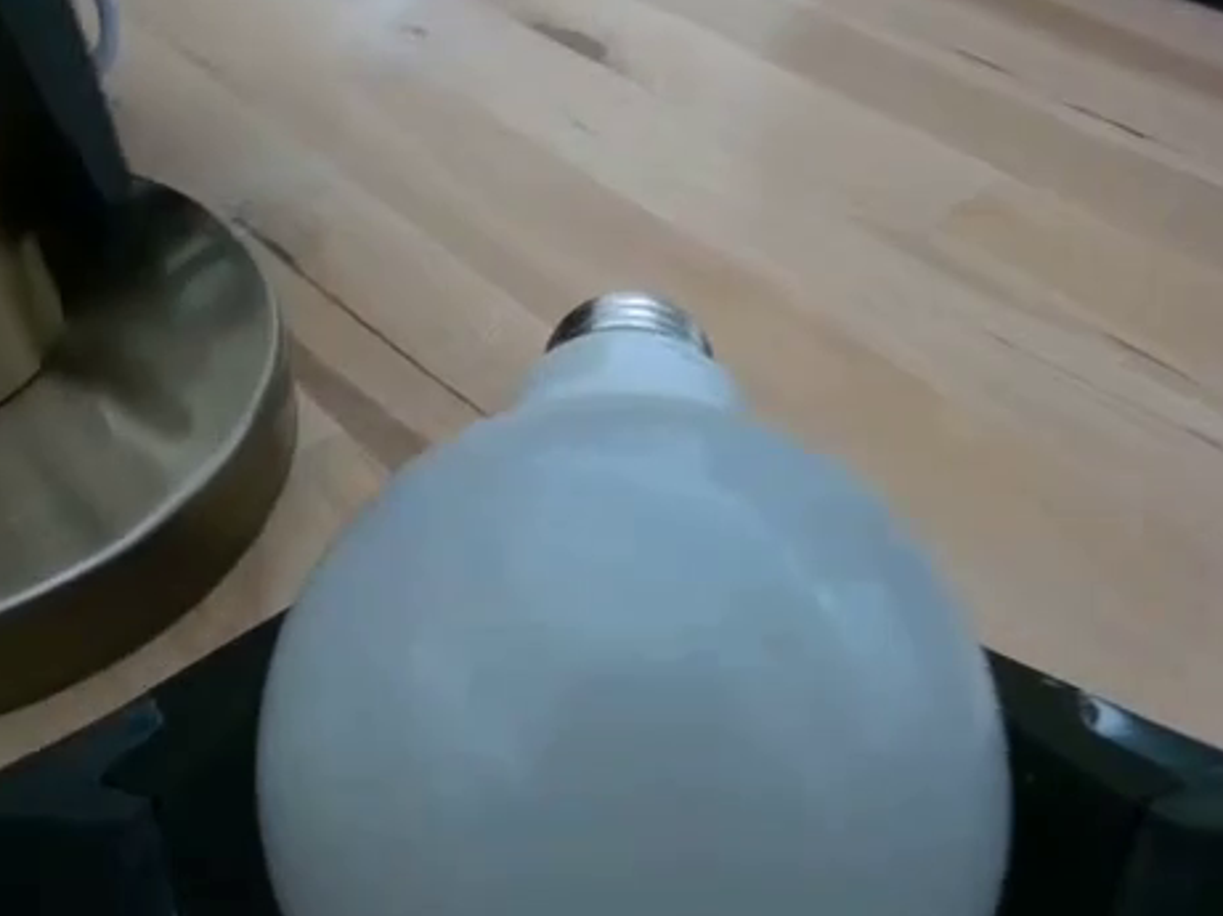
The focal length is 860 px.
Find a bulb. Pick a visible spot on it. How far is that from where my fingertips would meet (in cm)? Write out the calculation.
Where the fingertips would meet: pixel (599, 617), depth ≈ 10.9 cm
Bulb: pixel (632, 728), depth ≈ 5.8 cm
Ahead = object depth - fingertip depth = 5.8 - 10.9 = -5.1 cm
Right of the fingertips ≈ -0.3 cm
Down from the fingertips ≈ -0.1 cm
Distance = sqrt(ahead^2 + right^2 + down^2) = sqrt((-5.1)^2 + (-0.3)^2 + (-0.1)^2) = 5.1 cm
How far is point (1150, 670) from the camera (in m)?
0.12
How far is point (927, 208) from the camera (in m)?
0.19
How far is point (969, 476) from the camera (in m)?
0.14
